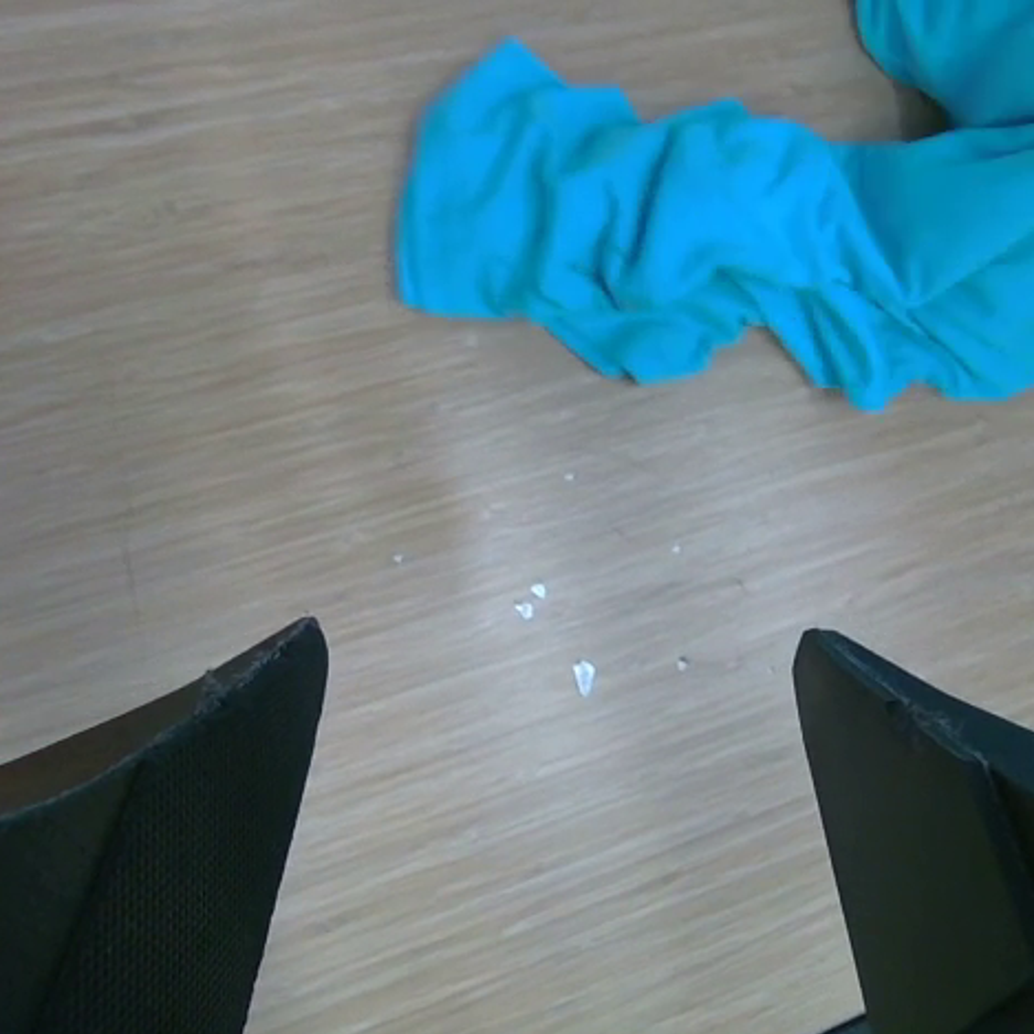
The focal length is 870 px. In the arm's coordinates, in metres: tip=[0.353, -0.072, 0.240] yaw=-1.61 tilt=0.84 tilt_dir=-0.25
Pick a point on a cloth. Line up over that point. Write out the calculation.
Cloth: pixel (953, 259)
Going straight down, the gripper lands at: (446, 546)
Gap right in the picture: about 0.208 m
Gap up in the picture: about 0.123 m
Picture right, in the arm's axes = (cos(yaw), sin(yaw)) = (cos(-1.61), sin(-1.61)) = (-0.039, -0.999)
Picture up, in the arm's axes = (-sin(yaw), cos(yaw)) = (0.999, -0.039)
Move = gap right * picture right + gap up * picture up = 0.208 * (-0.039, -0.999) + 0.123 * (0.999, -0.039) = (0.115, -0.213) m
New position = tip + move = (0.353, -0.072) + (0.115, -0.213) = (0.468, -0.285) m
Distance to move = sqrt(0.115^2 + (-0.213)^2) = 0.242 m
Lined up to begin with (within 0.02 m)? 0.242 >= 0.02, so no
